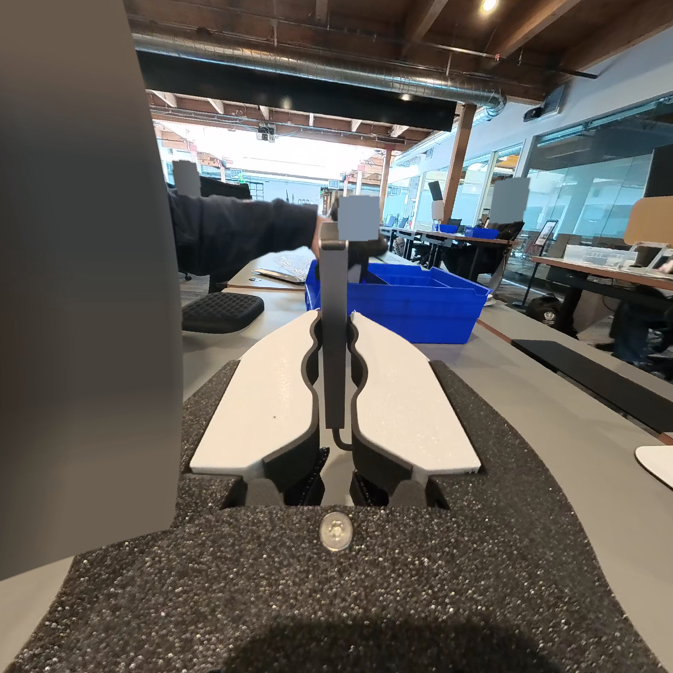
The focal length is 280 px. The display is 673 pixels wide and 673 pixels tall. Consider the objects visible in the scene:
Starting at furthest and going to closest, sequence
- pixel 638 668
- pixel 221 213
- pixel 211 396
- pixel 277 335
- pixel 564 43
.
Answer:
pixel 564 43 > pixel 221 213 > pixel 277 335 > pixel 211 396 > pixel 638 668

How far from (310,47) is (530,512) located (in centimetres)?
548.1

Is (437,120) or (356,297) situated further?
(437,120)

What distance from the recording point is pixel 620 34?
3.444 meters

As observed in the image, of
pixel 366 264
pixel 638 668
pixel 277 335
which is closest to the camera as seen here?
pixel 638 668

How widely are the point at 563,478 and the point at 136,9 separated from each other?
603.9cm

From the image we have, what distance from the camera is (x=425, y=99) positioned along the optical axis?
178.89 inches

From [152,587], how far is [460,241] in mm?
3817

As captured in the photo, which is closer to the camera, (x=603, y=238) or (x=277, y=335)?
(x=277, y=335)

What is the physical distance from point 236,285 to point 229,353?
0.369 m

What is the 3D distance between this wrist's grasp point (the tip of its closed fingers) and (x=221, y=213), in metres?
0.373

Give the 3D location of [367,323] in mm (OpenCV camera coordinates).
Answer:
(13, -5, 115)

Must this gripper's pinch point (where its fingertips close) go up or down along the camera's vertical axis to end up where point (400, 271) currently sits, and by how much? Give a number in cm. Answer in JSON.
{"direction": "up", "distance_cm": 13.5}

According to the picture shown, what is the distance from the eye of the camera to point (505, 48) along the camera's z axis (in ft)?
12.038

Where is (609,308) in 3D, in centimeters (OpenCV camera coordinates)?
(205.2, -21.0, 212.3)

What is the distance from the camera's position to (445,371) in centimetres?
9.0

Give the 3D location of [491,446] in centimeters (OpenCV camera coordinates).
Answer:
(3.7, 2.6, 6.7)

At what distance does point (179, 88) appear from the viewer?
4.189 metres

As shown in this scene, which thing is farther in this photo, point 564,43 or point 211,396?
point 564,43

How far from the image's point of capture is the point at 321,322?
0.120m

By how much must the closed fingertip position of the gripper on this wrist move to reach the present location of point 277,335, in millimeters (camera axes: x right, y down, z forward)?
(-22, 10, -37)

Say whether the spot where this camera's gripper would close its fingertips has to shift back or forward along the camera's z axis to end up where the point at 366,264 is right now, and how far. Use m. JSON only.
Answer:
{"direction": "forward", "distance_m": 0.348}

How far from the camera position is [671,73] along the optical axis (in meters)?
3.037

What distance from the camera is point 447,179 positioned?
4937 mm

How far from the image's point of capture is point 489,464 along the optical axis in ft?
0.207

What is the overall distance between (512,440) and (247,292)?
27.05 inches

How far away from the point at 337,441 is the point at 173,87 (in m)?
5.965
